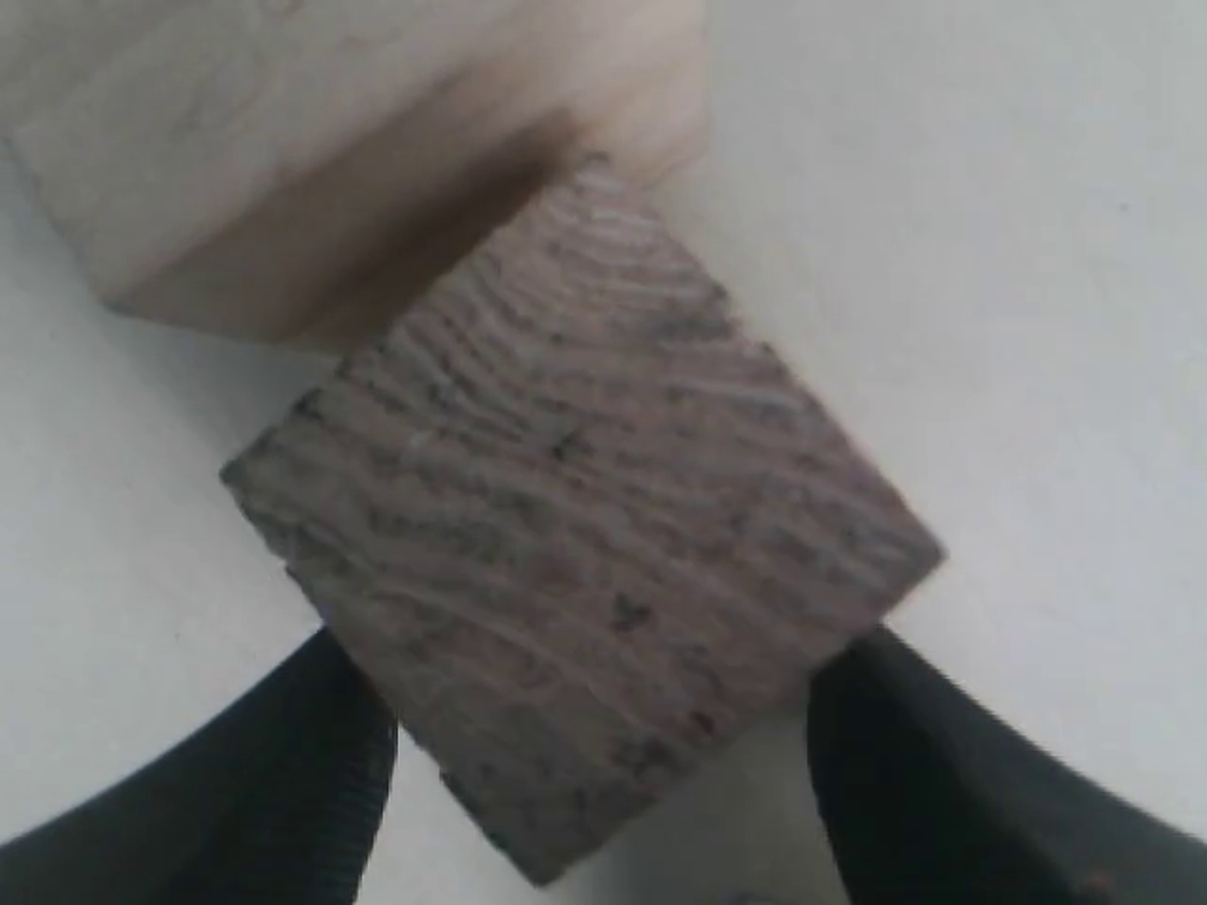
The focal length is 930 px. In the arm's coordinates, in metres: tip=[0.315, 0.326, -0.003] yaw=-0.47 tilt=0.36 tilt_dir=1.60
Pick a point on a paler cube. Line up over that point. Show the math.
Paler cube: pixel (323, 132)
Going straight down, the gripper lands at: (596, 663)
Gap right in the picture ≈ -0.016 m
Gap up in the picture ≈ 0.057 m
Picture right, in the arm's axes = (cos(yaw), sin(yaw)) = (cos(-0.47), sin(-0.47)) = (0.892, -0.453)
Picture up, in the arm's axes = (-sin(yaw), cos(yaw)) = (0.453, 0.892)
Move = gap right × picture right + gap up × picture up = -0.016 × (0.892, -0.453) + 0.057 × (0.453, 0.892) = (0.012, 0.058) m
Goal = tip + move = (0.315, 0.326) + (0.012, 0.058) = (0.327, 0.384) m
Length of the move = √(0.012² + 0.058²) = 0.059 m
Lined up before moving (within 0.02 m)? 0.059 ≥ 0.02, so no
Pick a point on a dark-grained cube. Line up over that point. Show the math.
Dark-grained cube: pixel (587, 547)
Going straight down, the gripper lands at: (596, 663)
Gap right in the picture ≈ 0.005 m
Gap up in the picture ≈ 0.021 m
Picture right, in the arm's axes = (cos(yaw), sin(yaw)) = (cos(-0.47), sin(-0.47)) = (0.892, -0.453)
Picture up, in the arm's axes = (-sin(yaw), cos(yaw)) = (0.453, 0.892)
Move = gap right × picture right + gap up × picture up = 0.005 × (0.892, -0.453) + 0.021 × (0.453, 0.892) = (0.014, 0.016) m
Goal = tip + move = (0.315, 0.326) + (0.014, 0.016) = (0.329, 0.342) m
Length of the move = √(0.014² + 0.016²) = 0.021 m
Lined up before moving (within 0.02 m)? 0.021 ≥ 0.02, so no
